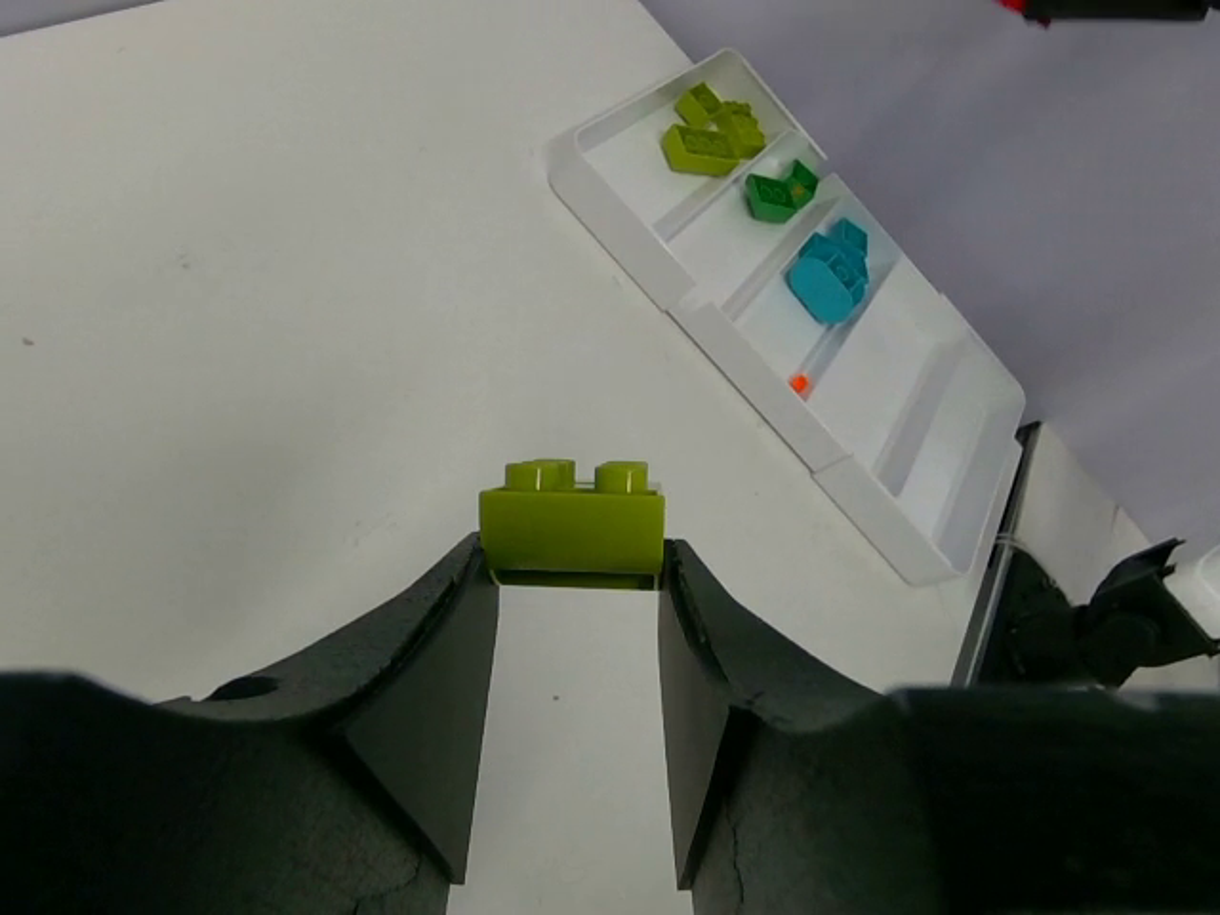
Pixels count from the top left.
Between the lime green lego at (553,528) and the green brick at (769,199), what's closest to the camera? The lime green lego
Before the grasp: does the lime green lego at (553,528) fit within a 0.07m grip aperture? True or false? True
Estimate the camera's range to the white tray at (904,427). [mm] 653mm
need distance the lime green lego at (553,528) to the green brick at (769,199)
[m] 0.586m
